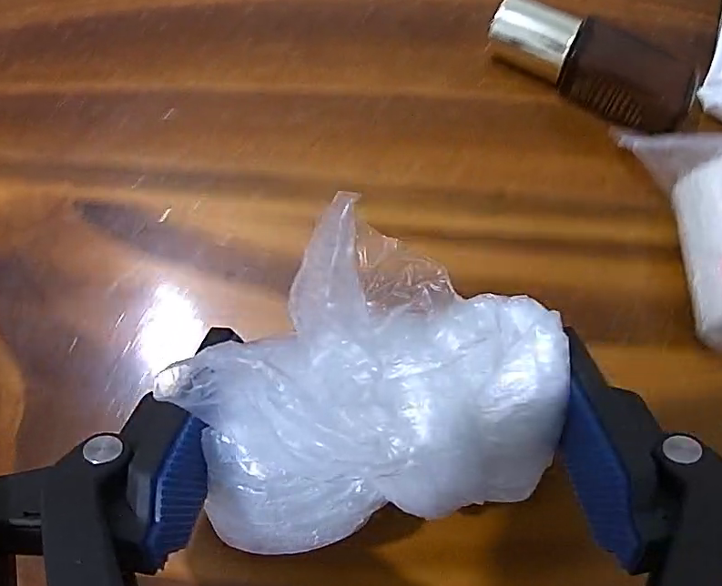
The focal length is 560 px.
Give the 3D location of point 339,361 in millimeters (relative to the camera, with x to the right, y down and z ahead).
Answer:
(-4, 13, 101)

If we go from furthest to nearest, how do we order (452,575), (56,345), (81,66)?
(81,66), (56,345), (452,575)

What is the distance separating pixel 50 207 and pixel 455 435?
132mm

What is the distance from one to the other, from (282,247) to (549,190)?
0.071 metres

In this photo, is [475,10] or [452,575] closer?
[452,575]

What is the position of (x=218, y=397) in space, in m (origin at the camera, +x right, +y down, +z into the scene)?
(-0.026, 0.020, 0.099)

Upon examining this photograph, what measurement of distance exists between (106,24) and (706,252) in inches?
7.73

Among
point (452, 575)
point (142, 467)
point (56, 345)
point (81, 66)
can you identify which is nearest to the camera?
point (142, 467)

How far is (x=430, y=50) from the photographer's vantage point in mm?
152

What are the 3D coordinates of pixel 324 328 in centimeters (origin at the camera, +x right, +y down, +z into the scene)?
(-0.7, 0.7, 10.5)

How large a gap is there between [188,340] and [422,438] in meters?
0.069

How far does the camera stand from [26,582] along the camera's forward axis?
12.2cm

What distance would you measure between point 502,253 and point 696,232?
0.159ft

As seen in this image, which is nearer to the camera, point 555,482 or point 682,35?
point 555,482

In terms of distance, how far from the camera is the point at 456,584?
0.117 metres

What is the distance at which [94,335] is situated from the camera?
5.46 inches

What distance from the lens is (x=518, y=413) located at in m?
0.095

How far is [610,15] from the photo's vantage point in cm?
15.1

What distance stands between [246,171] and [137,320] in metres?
0.050

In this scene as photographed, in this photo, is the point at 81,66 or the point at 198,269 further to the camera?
the point at 81,66

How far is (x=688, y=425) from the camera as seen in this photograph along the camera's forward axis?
121 millimetres

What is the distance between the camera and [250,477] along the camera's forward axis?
0.313 feet

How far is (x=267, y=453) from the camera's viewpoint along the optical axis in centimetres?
9.6
